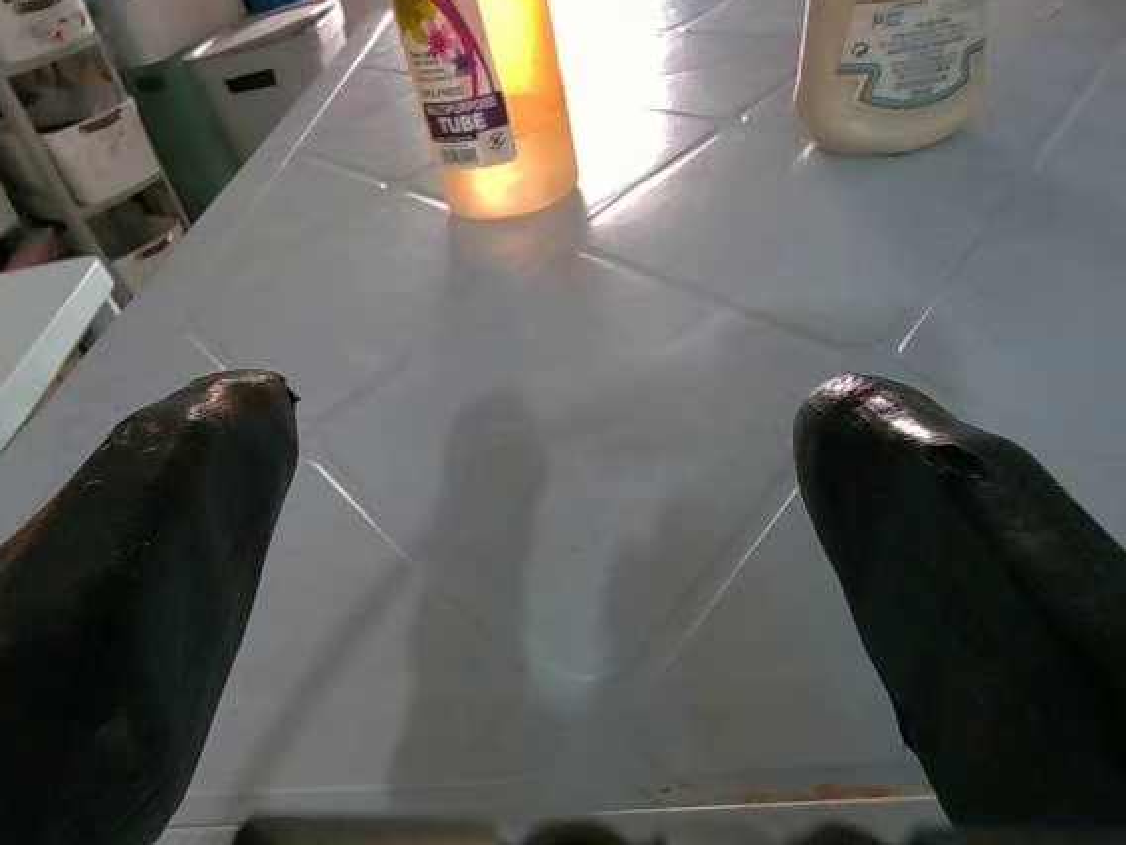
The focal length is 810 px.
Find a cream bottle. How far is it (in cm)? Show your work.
Pixel: (899, 14)
Endpoints: (804, 16), (988, 29)
Size in the image = sqrt((988 - 804)^2 + (29 - 16)^2) = 184 px
True size ≈ 5.8 cm
Distance from the camera = focal length * true size / size in the image = 810 * 5.8 / 184 = 25.5 cm
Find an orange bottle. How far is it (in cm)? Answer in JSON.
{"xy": [494, 56], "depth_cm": 27.3}
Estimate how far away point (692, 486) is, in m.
0.178
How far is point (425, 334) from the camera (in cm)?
25.8
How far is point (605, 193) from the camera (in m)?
0.315
